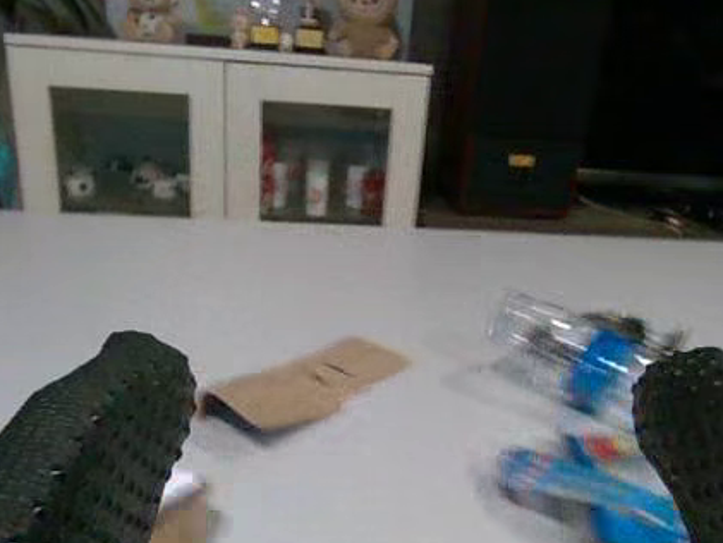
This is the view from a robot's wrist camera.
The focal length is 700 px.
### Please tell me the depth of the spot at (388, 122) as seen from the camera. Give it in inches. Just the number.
47.9

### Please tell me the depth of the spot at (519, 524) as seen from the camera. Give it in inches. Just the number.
12.5

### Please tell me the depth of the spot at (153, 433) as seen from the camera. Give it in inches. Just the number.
3.3

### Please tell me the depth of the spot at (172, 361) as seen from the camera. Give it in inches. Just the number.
3.6

